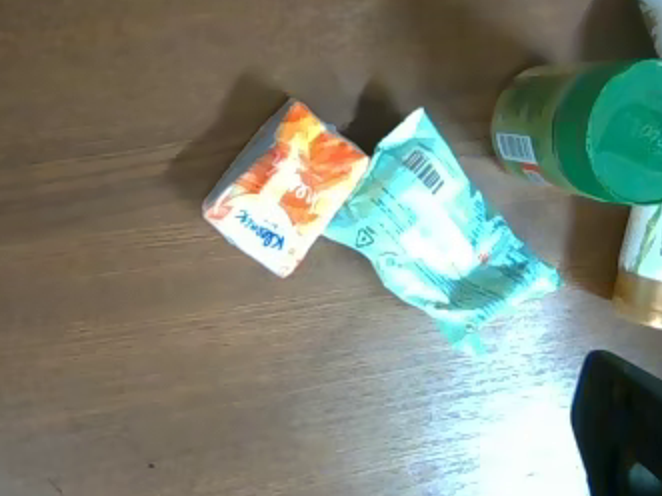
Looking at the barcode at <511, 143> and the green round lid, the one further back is the barcode.
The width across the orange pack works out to 7.3 centimeters.
